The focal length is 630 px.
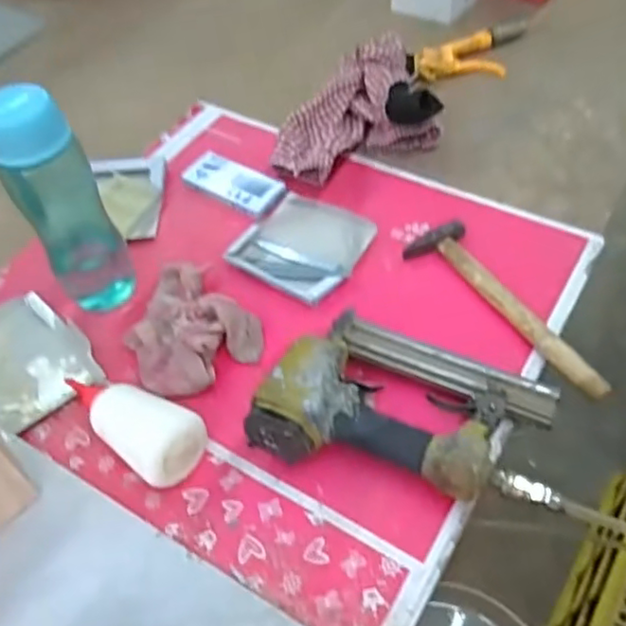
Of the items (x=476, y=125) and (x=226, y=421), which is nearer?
(x=226, y=421)

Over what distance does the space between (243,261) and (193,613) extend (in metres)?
0.36

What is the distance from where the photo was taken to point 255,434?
519 millimetres

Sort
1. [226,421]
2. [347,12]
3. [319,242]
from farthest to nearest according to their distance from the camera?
1. [347,12]
2. [319,242]
3. [226,421]

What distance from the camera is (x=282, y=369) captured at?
533mm

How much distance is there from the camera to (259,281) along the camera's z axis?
687mm

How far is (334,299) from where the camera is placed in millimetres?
663

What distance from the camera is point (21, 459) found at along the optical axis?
1.732 feet

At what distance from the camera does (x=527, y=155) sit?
0.77 m

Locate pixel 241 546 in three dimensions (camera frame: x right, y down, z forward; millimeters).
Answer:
(-57, 186, 501)

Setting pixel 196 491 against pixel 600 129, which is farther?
pixel 600 129

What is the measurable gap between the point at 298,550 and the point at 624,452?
3.438 ft

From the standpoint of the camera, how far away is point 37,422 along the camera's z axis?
589mm

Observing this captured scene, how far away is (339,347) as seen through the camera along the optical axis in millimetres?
565

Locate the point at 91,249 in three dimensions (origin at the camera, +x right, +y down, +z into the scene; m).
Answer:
(-0.225, -0.064, 0.643)

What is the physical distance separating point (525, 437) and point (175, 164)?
905 millimetres

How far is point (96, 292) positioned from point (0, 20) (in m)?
0.67

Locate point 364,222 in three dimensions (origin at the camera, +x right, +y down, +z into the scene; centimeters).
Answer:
(5.7, -10.1, 70.7)

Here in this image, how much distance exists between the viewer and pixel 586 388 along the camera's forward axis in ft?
1.85

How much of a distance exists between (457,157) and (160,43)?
57.7 cm

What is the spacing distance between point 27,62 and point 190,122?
1.155 ft

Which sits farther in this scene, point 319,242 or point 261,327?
point 319,242

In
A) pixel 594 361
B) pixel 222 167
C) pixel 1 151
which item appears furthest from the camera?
pixel 594 361
